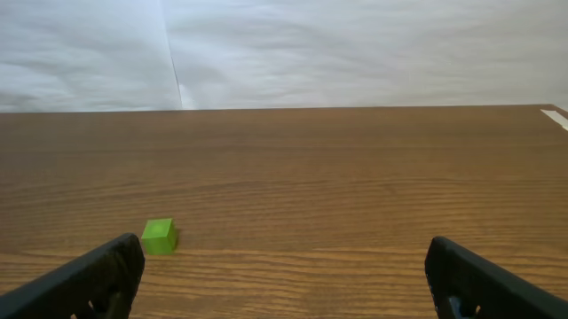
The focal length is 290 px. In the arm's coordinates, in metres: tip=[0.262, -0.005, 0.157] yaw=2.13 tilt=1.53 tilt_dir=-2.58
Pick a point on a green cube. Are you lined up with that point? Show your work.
Green cube: pixel (161, 233)
Spot straight below the gripper: below the image
Error right in the image ≈ -0.132 m
Error up in the image ≈ 0.146 m
Image right, in the arm's axes = (cos(yaw), sin(yaw)) = (cos(2.13), sin(2.13)) = (-0.531, 0.848)
Image up, in the arm's axes = (-sin(yaw), cos(yaw)) = (-0.848, -0.531)
Move = error right * image right + error up * image up = -0.132 * (-0.531, 0.848) + 0.146 * (-0.848, -0.531) = (-0.054, -0.189) m
Goal = tip + move = (0.262, -0.005) + (-0.054, -0.189) = (0.208, -0.194) m
Distance to move = sqrt((-0.054)^2 + (-0.189)^2) = 0.197 m
Lined up (within 0.02 m)? 0.197 >= 0.02, so no
